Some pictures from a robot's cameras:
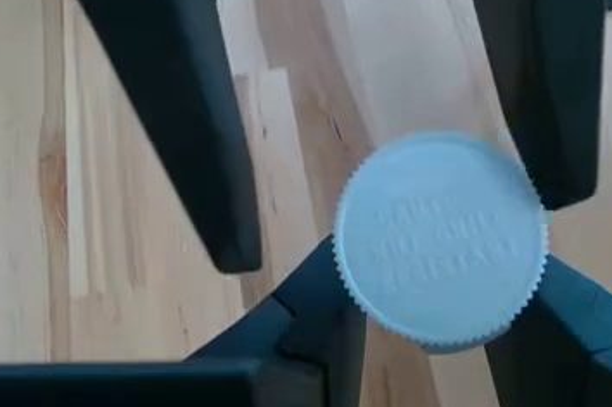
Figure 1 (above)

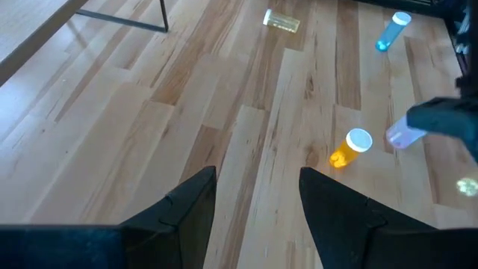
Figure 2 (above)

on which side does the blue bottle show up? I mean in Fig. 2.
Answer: right
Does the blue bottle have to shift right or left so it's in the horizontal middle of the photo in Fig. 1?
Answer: left
